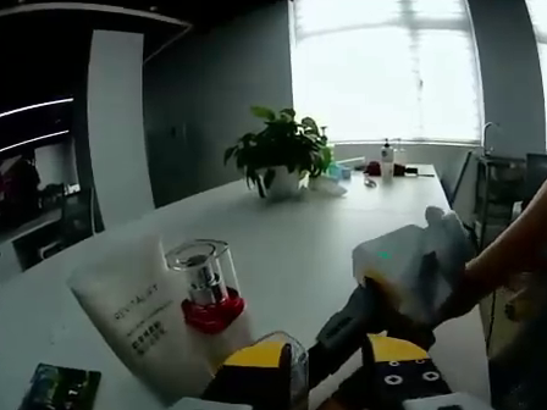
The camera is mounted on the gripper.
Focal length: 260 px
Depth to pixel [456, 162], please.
Around 70.3 inches.
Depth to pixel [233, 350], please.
Around 6.0 inches.
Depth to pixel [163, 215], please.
Around 38.7 inches.
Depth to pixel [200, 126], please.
Around 119.7 inches.
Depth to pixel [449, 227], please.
Around 5.4 inches.
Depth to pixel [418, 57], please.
Around 69.0 inches.
